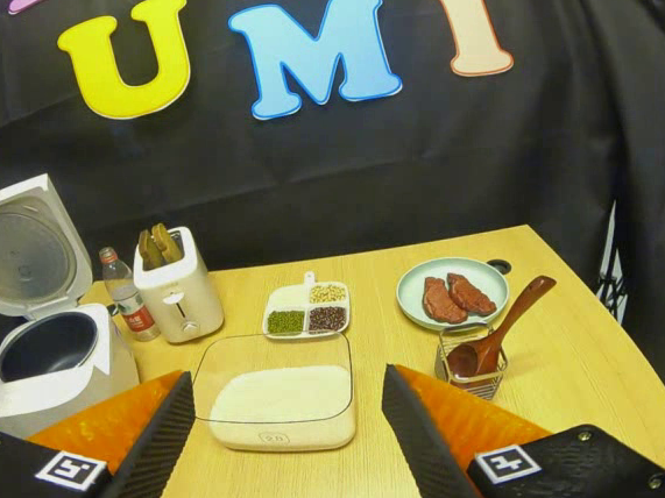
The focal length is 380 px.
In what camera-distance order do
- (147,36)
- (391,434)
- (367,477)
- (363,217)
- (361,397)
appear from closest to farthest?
1. (367,477)
2. (391,434)
3. (361,397)
4. (147,36)
5. (363,217)

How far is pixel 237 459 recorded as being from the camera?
0.424m

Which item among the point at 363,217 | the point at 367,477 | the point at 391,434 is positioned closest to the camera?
the point at 367,477

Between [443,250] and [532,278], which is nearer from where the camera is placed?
[532,278]

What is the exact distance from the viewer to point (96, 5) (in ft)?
1.784

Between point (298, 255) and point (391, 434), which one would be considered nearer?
point (391, 434)

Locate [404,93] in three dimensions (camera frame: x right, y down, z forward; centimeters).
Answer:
(17.6, -39.9, 78.2)

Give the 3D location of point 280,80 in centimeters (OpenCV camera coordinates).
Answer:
(-10.8, -42.1, 74.4)

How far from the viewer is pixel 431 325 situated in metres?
0.600

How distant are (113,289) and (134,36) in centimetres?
63.0

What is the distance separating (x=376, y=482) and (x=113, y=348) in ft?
1.338

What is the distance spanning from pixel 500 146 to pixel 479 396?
0.698 m

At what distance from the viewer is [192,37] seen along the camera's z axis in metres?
0.656

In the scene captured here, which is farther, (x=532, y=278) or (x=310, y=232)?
(x=310, y=232)

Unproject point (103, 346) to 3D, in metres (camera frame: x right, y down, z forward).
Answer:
(-0.312, 0.162, 0.433)

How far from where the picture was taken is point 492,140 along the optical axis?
844 mm

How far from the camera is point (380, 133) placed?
2.703ft

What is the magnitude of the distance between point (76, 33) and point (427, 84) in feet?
2.774

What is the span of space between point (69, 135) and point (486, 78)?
1.030m

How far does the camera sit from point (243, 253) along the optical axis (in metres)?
0.936

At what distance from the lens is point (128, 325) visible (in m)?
0.637

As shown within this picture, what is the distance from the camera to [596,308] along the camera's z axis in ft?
1.776

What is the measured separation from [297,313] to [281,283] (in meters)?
0.134
